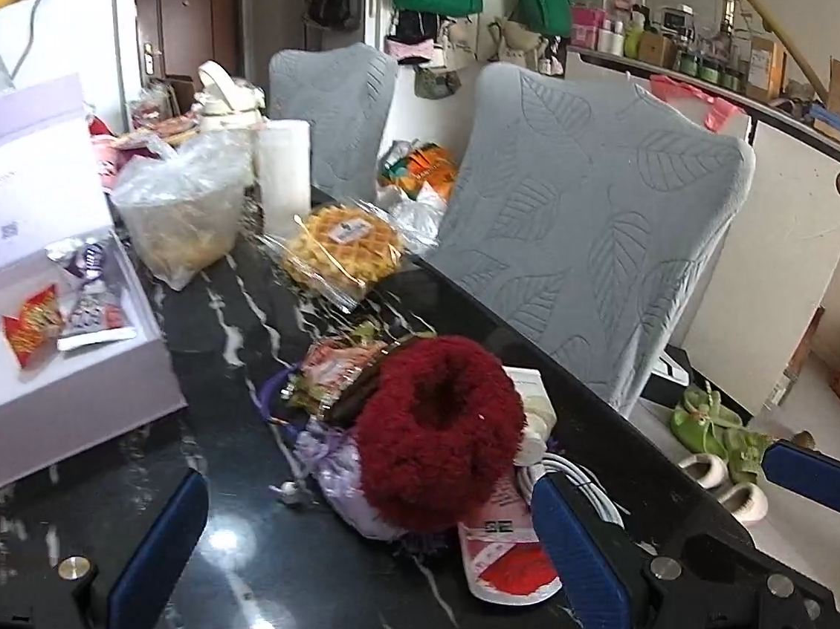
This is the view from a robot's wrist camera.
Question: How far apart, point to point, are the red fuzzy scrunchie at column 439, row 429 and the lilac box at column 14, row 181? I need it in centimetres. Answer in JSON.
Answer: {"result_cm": 50.5}

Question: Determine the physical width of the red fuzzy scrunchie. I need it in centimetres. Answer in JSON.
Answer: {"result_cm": 7.0}

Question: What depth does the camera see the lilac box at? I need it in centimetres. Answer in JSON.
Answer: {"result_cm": 36.9}

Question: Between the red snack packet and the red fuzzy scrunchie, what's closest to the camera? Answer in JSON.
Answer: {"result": "red fuzzy scrunchie"}

